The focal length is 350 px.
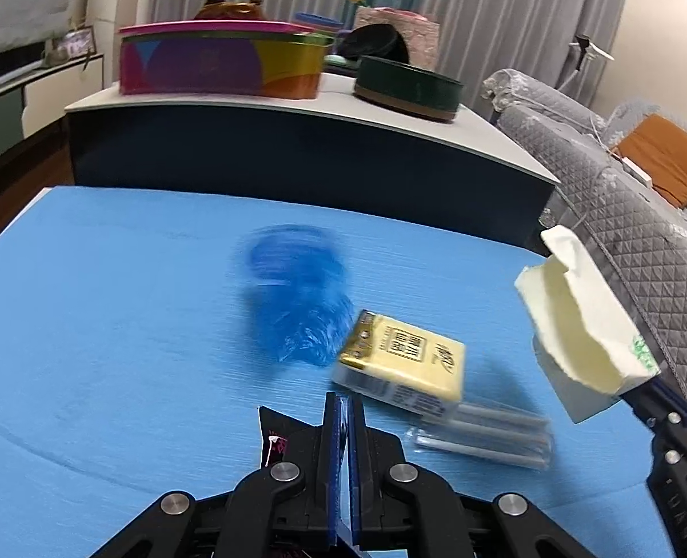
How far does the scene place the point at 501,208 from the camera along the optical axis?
37.6 centimetres

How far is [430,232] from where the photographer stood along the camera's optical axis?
0.375m

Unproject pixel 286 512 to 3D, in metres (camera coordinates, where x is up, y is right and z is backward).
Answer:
(-0.050, -0.013, -0.063)

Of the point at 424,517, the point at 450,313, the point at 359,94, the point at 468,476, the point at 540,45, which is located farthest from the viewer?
the point at 540,45

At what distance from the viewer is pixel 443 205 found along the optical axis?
1.233 feet

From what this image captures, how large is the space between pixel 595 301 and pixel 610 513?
0.583ft

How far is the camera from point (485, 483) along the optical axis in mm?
170

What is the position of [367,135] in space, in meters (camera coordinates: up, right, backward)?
(0.143, 0.023, -0.330)

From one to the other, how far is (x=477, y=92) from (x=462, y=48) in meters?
0.303

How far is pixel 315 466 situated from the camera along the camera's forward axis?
7.9 centimetres

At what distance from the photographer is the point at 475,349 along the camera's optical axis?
254 mm

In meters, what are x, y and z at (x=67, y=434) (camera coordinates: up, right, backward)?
(-0.082, -0.157, -0.138)

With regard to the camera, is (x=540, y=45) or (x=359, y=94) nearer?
(x=359, y=94)

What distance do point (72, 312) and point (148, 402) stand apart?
0.103 m

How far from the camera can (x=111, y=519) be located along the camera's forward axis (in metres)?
0.114

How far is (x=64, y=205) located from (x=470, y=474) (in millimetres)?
449

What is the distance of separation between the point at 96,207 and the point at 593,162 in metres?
1.213

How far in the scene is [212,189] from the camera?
364 millimetres

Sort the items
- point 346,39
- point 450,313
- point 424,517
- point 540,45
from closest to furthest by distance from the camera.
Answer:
1. point 424,517
2. point 450,313
3. point 346,39
4. point 540,45

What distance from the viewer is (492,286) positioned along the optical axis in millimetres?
323

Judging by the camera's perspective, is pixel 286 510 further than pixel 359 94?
No

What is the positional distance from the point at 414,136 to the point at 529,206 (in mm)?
165
